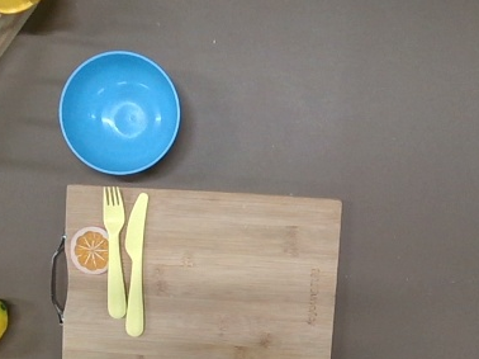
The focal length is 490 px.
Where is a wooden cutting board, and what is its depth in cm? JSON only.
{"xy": [238, 270], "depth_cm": 58.7}
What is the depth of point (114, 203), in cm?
58.0
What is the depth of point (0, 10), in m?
0.523
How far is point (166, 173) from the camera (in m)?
0.593
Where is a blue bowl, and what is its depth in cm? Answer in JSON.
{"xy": [121, 114], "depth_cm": 57.4}
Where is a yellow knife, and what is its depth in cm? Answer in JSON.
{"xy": [134, 235], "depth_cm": 58.3}
